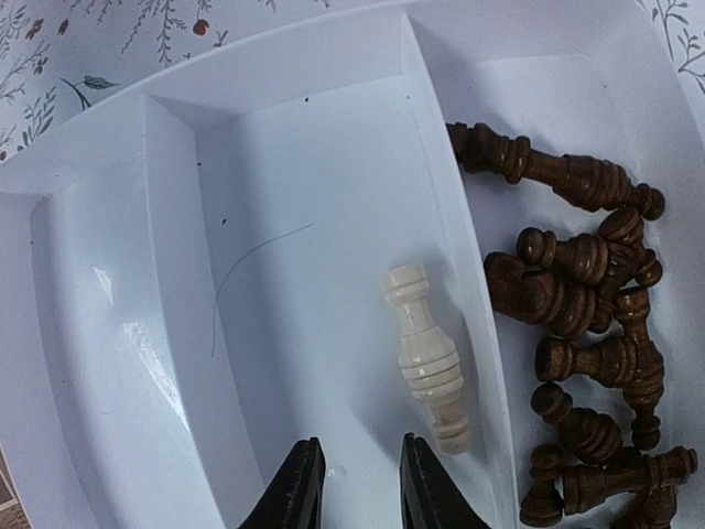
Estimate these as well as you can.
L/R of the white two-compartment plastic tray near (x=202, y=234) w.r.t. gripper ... Left.
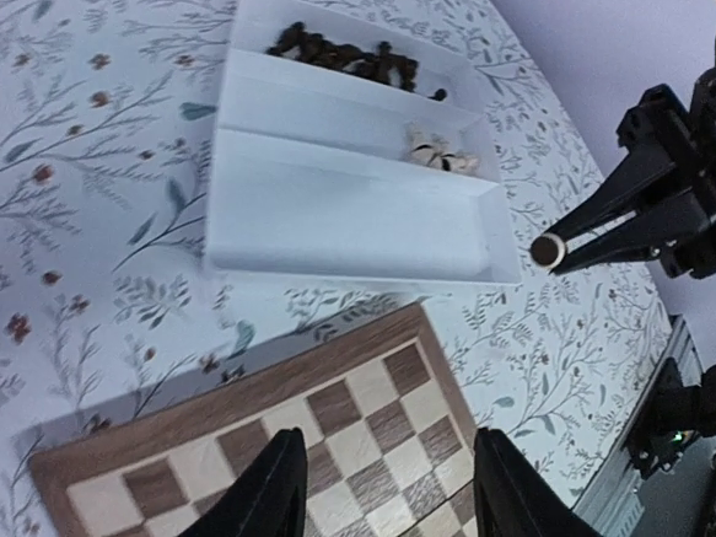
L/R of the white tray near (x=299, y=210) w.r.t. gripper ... Left.
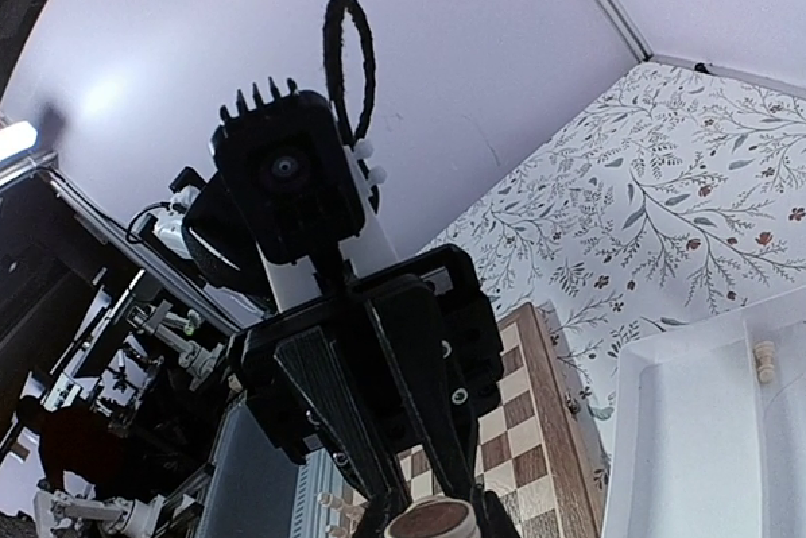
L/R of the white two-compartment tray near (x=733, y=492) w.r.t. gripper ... Right.
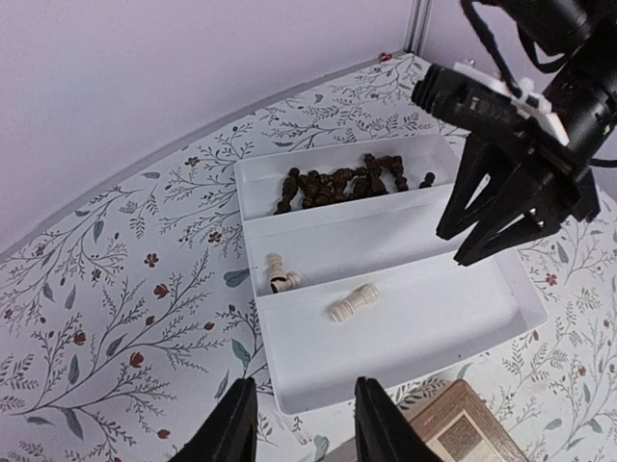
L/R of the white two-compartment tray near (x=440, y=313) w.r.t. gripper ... Right.
